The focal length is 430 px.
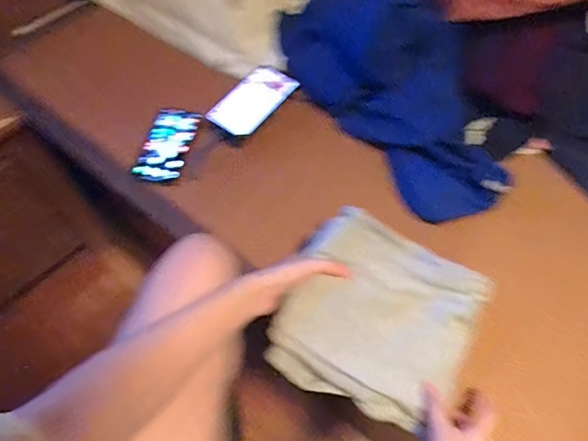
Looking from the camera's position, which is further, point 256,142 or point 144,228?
point 144,228

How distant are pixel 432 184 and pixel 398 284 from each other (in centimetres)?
23.3

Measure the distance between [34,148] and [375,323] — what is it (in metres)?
0.657

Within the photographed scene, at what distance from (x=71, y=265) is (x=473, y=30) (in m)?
0.998

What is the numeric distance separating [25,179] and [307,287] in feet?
1.988

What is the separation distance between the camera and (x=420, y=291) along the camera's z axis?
54.8cm

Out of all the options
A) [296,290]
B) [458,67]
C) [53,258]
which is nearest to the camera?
[296,290]

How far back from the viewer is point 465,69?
75.7 centimetres

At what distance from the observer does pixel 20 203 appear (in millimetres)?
850

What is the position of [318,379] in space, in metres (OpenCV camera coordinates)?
(0.031, 0.195, 0.537)

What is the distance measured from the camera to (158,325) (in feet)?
1.431

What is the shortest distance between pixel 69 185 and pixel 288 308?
0.605 metres

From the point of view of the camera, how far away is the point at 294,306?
1.724 feet

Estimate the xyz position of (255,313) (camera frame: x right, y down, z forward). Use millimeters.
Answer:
(-44, 109, 511)

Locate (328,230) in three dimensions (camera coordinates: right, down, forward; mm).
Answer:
(46, 13, 567)

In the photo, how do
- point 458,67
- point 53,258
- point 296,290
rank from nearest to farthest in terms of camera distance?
1. point 296,290
2. point 458,67
3. point 53,258

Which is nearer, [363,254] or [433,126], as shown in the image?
[363,254]

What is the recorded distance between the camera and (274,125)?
747 mm

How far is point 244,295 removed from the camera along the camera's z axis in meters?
0.492

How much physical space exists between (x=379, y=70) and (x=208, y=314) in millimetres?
536

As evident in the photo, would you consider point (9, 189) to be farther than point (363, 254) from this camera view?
Yes

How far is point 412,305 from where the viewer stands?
54.0 centimetres

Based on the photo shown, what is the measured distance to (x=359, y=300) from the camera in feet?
1.756
